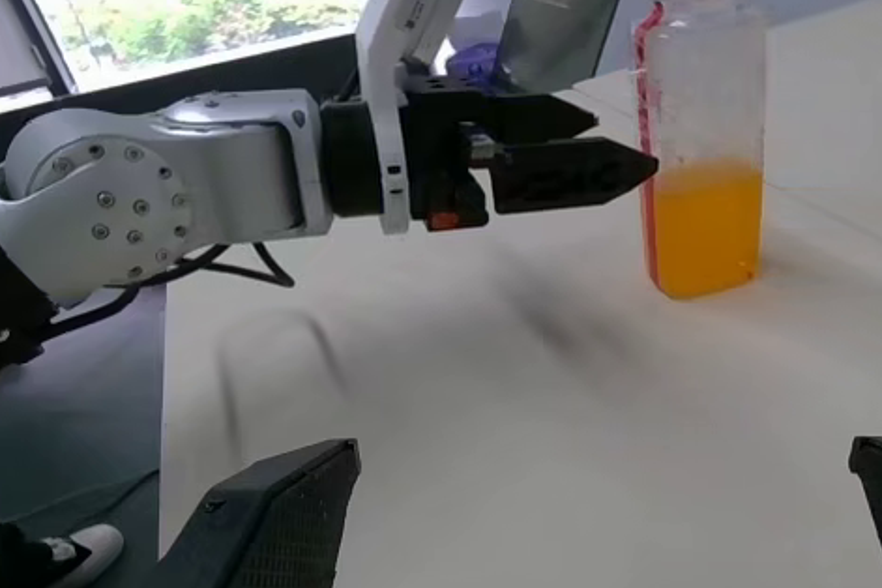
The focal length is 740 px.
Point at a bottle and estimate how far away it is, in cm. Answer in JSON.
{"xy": [701, 45], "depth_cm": 29.5}
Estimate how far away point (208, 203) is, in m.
0.288
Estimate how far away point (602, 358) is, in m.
0.345
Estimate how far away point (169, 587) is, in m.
0.063
